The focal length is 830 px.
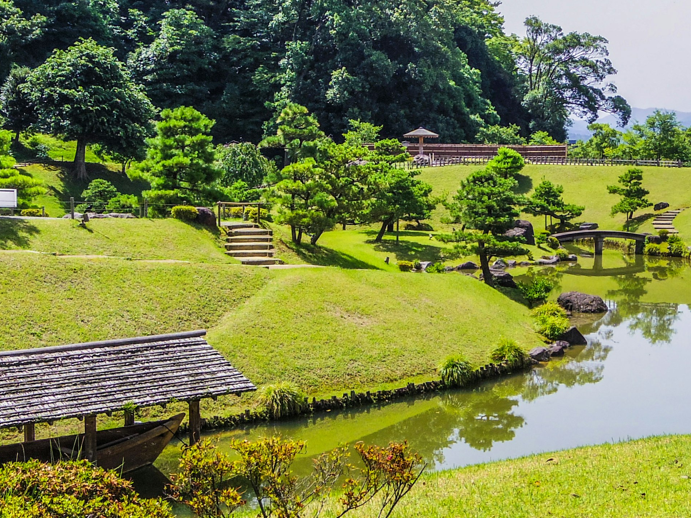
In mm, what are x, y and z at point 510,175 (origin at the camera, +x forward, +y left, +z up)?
(50552, -10033, 5102)

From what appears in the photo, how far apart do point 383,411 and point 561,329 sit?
9.34 meters

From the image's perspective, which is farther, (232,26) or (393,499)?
(232,26)

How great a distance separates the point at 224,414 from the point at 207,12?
171 ft

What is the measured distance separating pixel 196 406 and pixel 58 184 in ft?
95.2

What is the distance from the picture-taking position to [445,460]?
16.2 metres

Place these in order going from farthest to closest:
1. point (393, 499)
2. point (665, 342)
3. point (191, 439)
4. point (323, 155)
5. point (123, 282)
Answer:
point (323, 155), point (665, 342), point (123, 282), point (191, 439), point (393, 499)

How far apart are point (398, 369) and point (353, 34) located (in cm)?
4342

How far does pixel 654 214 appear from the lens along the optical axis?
2117 inches

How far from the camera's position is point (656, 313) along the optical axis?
1258 inches

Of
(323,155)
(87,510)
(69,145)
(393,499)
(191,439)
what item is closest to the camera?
(87,510)

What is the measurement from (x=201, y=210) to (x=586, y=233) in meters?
26.1

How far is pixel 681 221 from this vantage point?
5189 cm

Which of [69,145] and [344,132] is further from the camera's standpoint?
[344,132]

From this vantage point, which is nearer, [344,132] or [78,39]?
[78,39]

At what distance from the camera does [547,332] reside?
2641cm

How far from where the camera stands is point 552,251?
1831 inches

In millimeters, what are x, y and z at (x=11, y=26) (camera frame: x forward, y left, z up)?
(46232, 18536, 12935)

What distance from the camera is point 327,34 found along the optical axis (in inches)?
2402

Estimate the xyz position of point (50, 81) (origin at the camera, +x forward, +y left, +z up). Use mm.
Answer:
(39362, 13919, 8384)

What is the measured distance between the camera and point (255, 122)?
6026 centimetres

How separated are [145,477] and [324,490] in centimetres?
532

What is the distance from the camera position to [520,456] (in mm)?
15819
